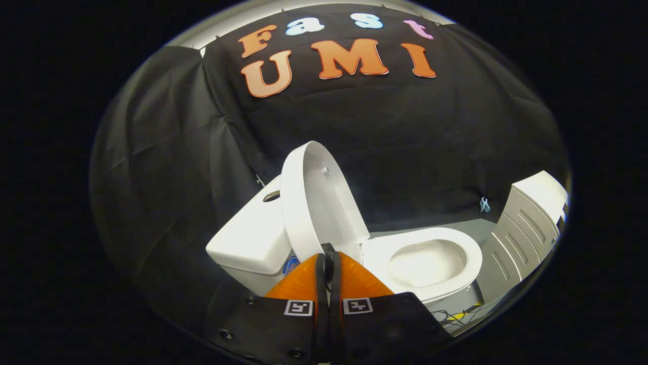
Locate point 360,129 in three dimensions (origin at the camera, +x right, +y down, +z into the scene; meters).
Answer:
(0.174, -0.381, 0.857)

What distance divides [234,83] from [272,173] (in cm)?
81.3

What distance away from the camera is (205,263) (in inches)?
25.16

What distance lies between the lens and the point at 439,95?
660 mm

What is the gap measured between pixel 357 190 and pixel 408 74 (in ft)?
2.986

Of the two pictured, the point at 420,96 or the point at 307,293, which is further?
the point at 420,96

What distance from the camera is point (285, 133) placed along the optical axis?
928 millimetres

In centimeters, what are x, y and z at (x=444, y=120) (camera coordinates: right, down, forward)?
(69.2, -47.4, 73.4)

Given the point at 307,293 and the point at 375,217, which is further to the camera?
the point at 375,217

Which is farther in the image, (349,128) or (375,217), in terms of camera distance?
(375,217)

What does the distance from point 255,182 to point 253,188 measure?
54 millimetres

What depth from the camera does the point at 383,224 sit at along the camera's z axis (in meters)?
1.244

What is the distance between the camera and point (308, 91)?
0.769m

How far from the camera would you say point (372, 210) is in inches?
45.87

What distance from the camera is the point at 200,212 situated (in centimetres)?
69.5

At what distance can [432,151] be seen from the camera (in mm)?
847

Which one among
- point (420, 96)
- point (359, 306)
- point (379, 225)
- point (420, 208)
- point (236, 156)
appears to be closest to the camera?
point (359, 306)

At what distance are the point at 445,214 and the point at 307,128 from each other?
1.235 metres

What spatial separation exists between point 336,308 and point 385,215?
120.2 centimetres

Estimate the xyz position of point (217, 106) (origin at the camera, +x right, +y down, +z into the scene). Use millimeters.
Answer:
(-749, -640, 789)

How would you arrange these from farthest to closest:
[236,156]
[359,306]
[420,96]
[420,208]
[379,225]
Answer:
[379,225] → [420,208] → [236,156] → [420,96] → [359,306]

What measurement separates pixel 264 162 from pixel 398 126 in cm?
88.4

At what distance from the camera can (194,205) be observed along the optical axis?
26.07 inches
